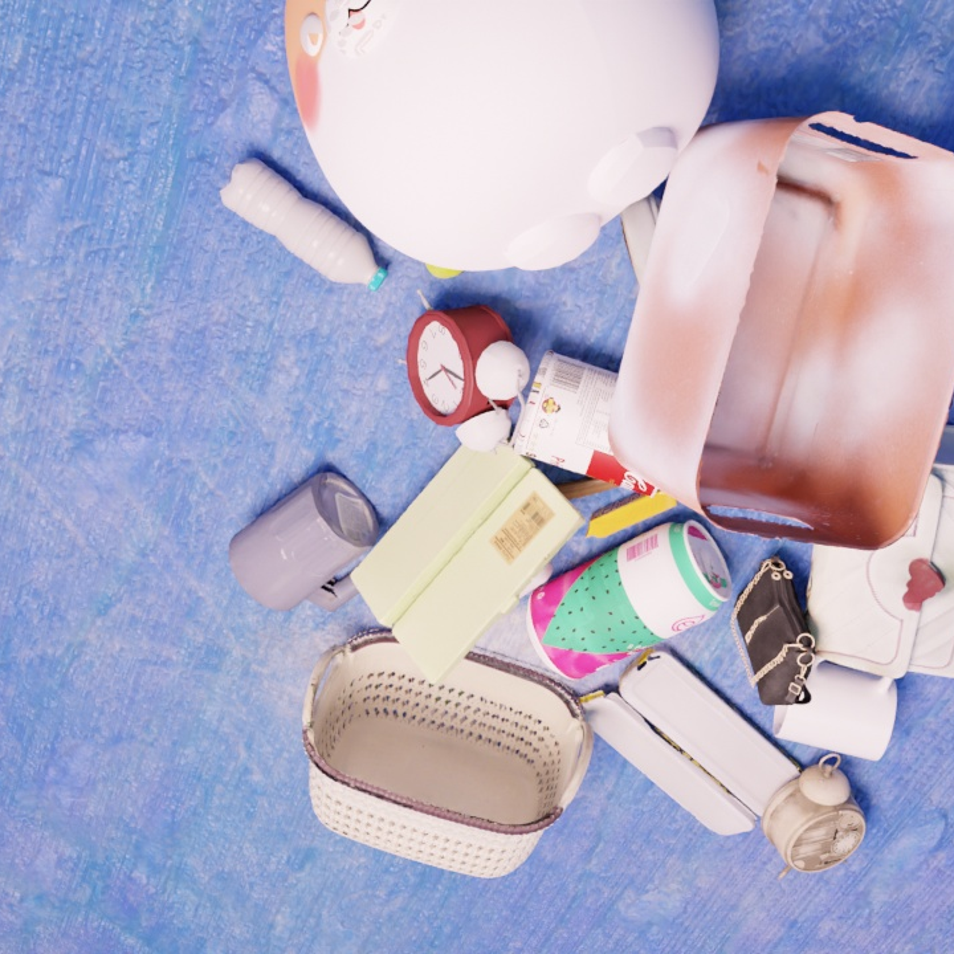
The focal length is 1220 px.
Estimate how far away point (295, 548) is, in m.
1.029
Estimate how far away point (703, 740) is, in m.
1.117
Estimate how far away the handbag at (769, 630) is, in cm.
101.5
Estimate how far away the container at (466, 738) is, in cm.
109.6
